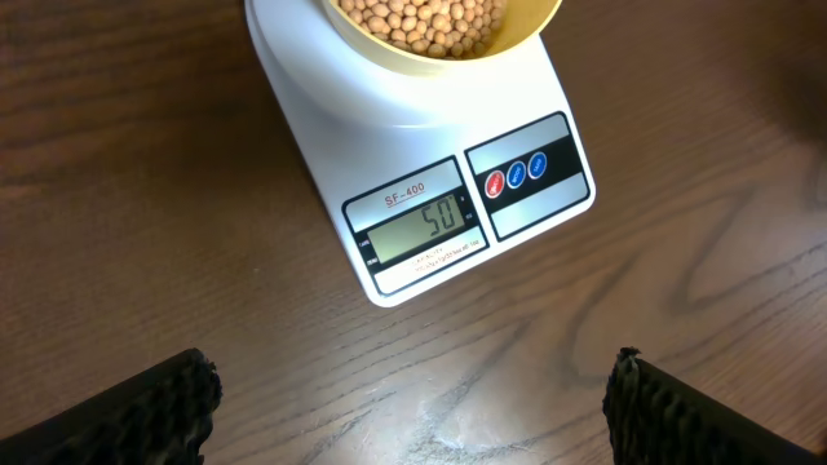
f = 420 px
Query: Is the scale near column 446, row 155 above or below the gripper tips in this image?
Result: Above.
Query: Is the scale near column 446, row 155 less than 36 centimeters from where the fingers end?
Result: Yes.
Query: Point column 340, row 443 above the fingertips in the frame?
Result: No.
